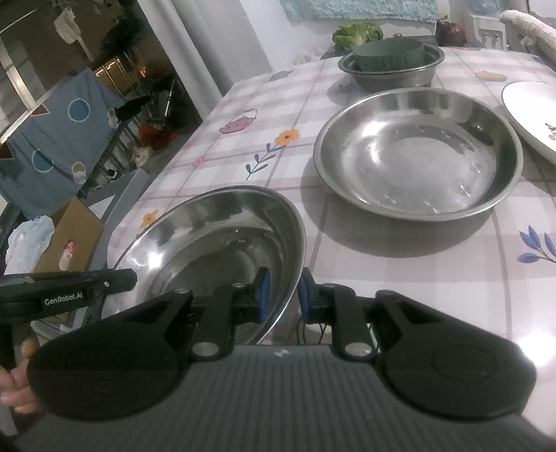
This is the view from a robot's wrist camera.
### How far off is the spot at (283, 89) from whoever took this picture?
about 48.8 centimeters

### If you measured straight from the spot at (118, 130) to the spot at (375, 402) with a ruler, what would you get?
about 266.8 centimeters

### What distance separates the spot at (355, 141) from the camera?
about 26.6 centimeters

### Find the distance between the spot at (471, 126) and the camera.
about 20.9 centimeters

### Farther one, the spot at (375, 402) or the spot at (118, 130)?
the spot at (118, 130)

